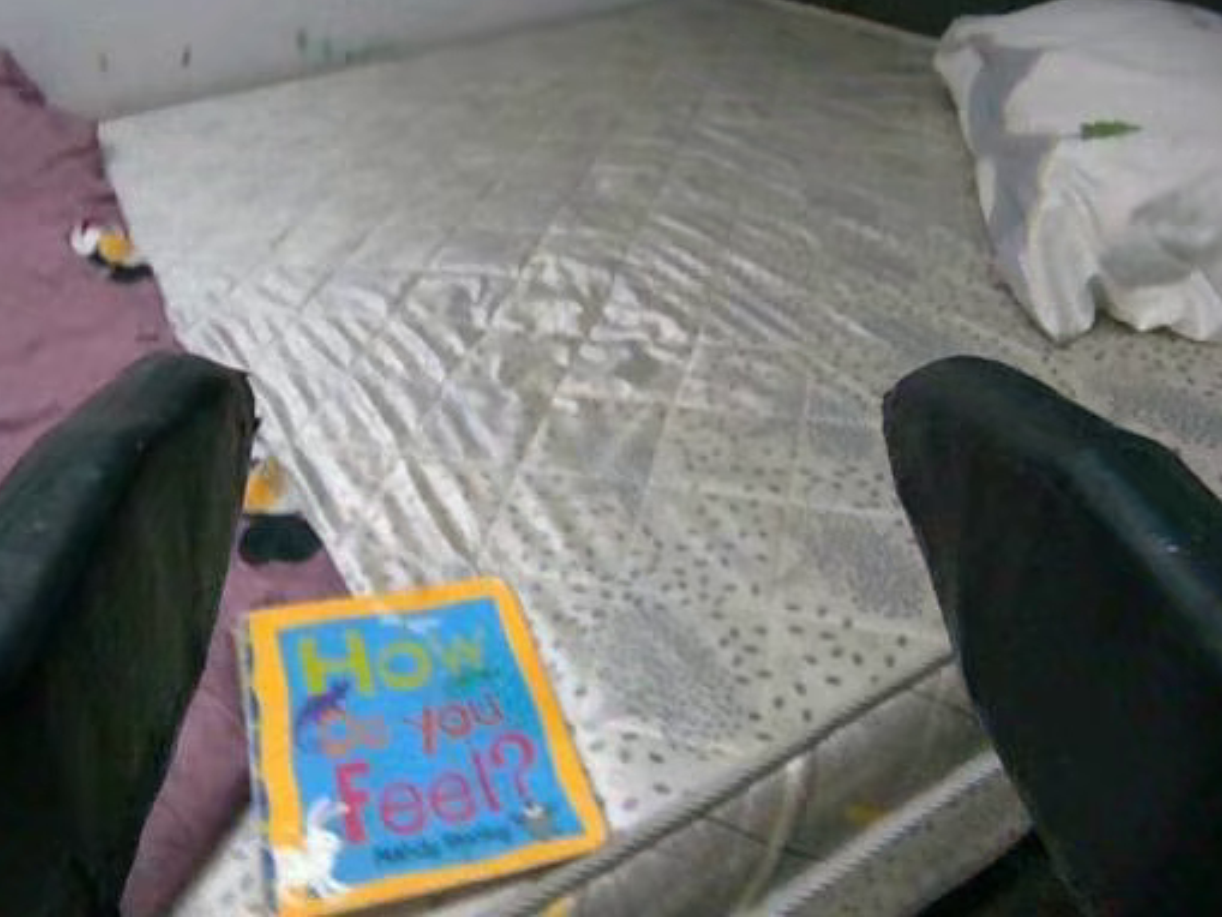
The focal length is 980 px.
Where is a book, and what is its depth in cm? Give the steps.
Position in the image: (414, 742)
Opposite edges: (256, 769), (565, 726)
Size in pixels = √((565 - 256)² + (769 - 726)²) = 312 px
Real size ≈ 15.9 cm
Distance = focal length × real size / size in pixels = 980 × 15.9 / 312 = 49.9 cm
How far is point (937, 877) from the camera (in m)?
0.530
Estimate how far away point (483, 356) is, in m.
0.830
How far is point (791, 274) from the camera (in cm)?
91.3
